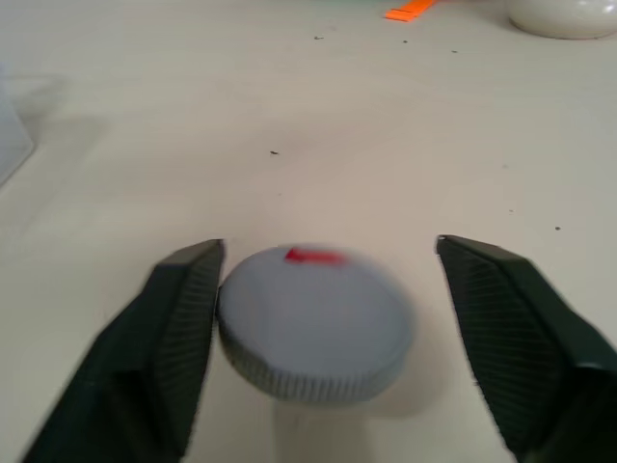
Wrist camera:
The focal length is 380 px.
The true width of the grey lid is 44 mm.
